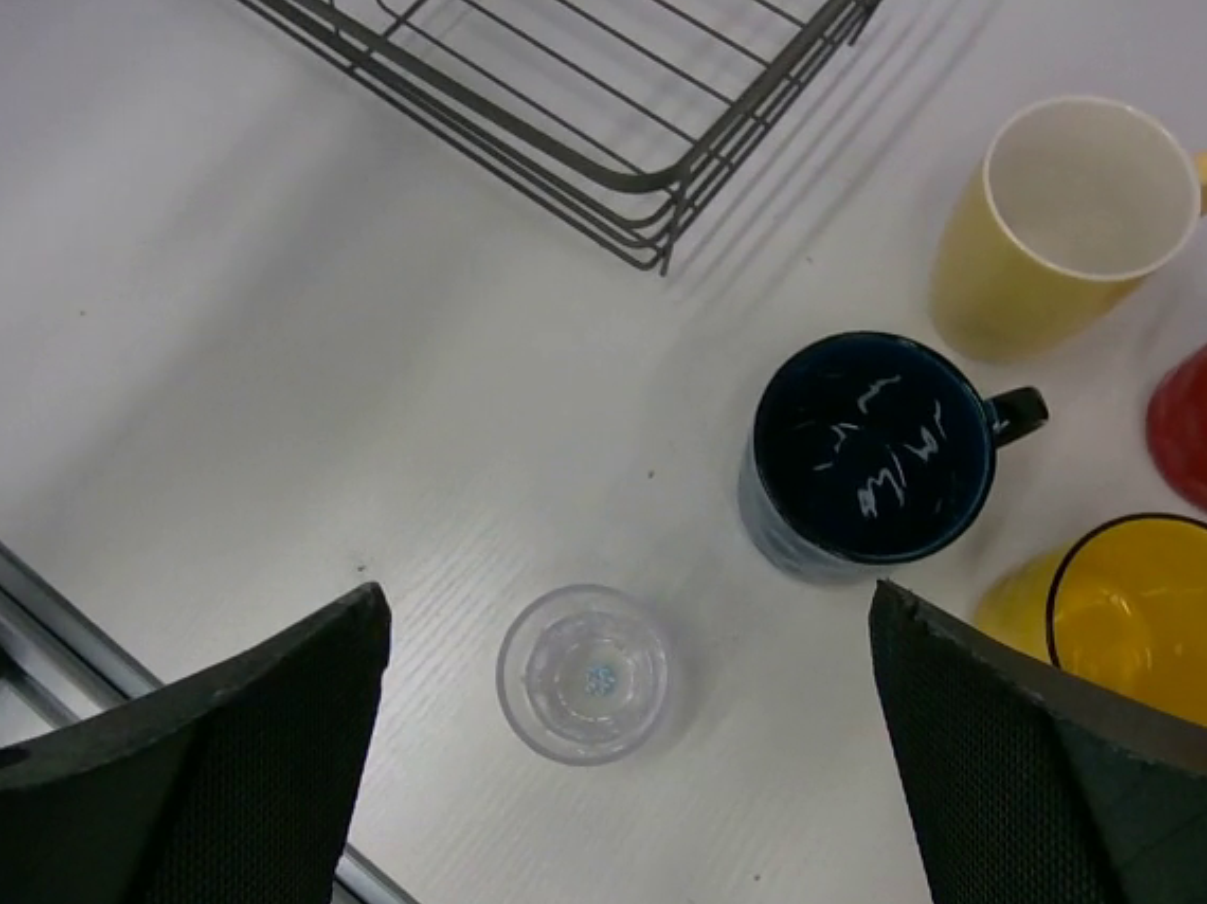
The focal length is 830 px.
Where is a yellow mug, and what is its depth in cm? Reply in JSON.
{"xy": [1085, 195], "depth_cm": 33.9}
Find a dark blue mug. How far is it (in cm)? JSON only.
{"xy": [873, 445], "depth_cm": 36.3}
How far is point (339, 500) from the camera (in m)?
0.383
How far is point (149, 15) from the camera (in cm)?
45.7
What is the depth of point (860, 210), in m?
0.421
